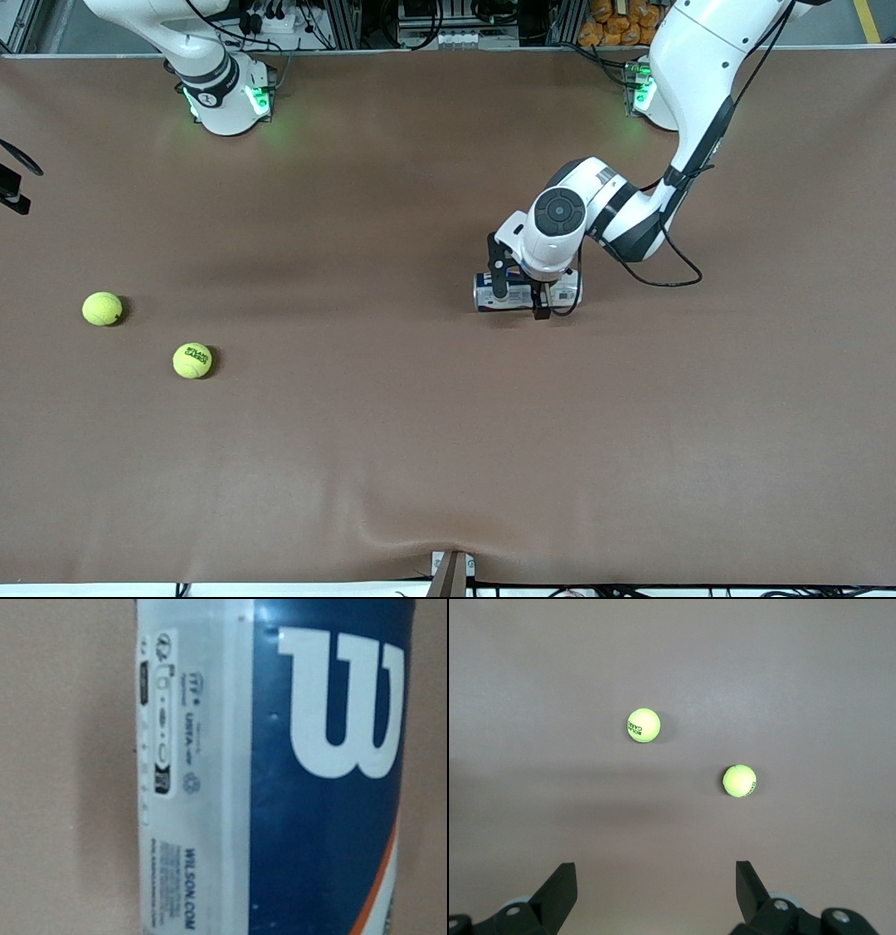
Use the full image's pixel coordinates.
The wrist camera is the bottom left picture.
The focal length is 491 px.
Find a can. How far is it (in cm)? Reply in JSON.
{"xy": [273, 828], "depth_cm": 10.6}
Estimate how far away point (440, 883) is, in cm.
18.8
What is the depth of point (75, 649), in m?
0.166
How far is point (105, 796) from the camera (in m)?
0.175
